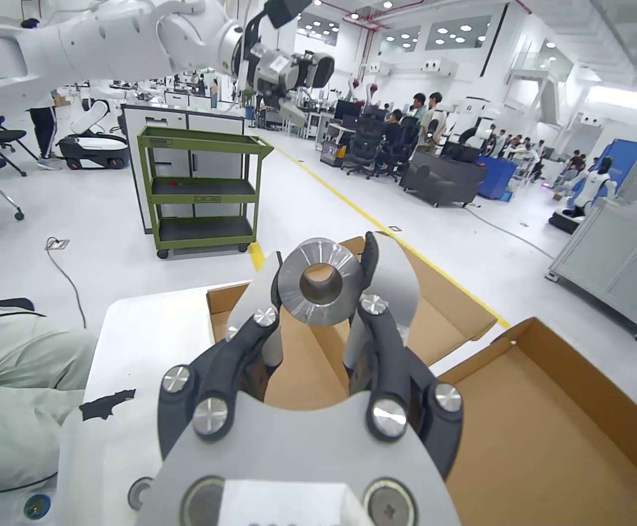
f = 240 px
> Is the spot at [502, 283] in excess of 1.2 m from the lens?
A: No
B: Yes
B
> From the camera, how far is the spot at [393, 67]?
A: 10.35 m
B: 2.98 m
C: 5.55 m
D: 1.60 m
C
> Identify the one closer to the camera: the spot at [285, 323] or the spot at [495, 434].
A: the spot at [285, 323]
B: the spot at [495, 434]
B
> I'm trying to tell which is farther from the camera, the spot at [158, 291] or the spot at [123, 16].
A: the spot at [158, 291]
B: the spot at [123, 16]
A
